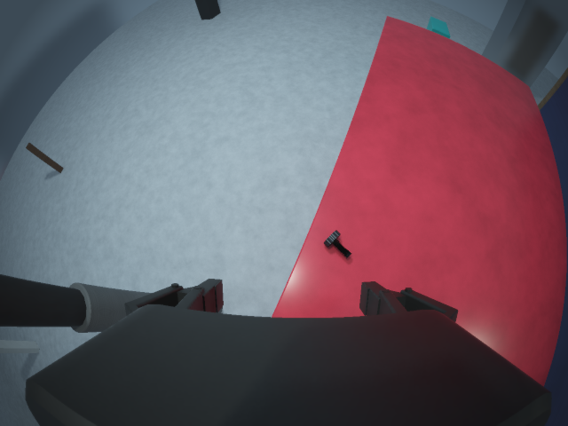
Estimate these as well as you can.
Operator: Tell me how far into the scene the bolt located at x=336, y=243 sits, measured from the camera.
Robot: about 28.4 cm
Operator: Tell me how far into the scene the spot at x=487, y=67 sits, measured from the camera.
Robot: about 43.2 cm
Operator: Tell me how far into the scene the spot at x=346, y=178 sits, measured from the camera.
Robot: about 33.0 cm
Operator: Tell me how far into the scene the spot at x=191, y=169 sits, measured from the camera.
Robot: about 117.2 cm
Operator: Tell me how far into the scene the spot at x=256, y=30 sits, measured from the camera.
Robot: about 167.2 cm
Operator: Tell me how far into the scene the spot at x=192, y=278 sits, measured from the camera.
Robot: about 97.2 cm
